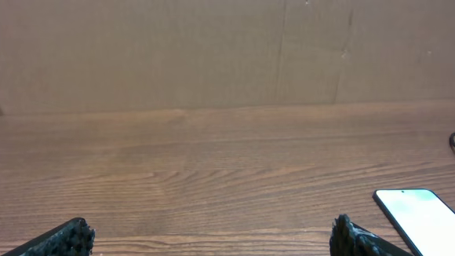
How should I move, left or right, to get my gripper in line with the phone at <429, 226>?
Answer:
Right
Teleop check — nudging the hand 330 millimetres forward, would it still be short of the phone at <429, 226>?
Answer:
No
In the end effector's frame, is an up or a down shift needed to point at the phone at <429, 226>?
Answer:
Down
